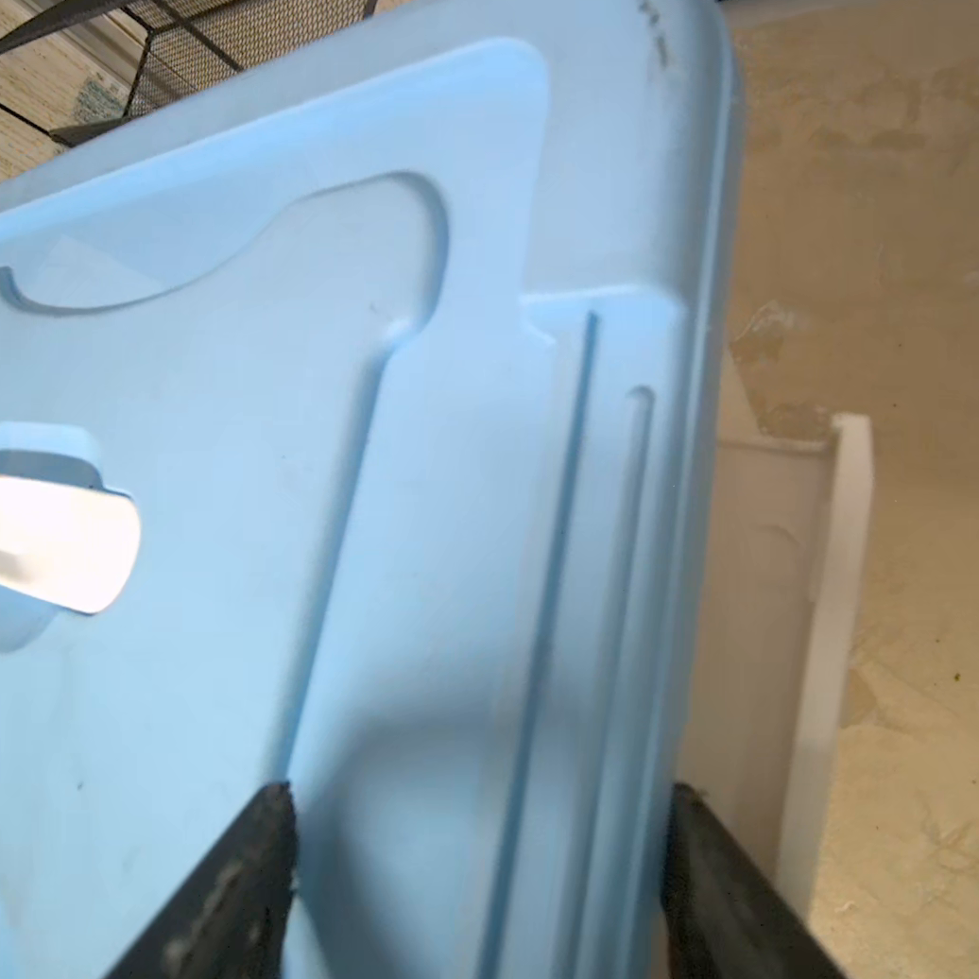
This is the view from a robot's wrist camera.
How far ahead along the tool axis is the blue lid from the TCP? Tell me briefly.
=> Something like 5.9 cm.
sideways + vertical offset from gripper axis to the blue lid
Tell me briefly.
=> Translate 2.3 cm left and 5.6 cm up.
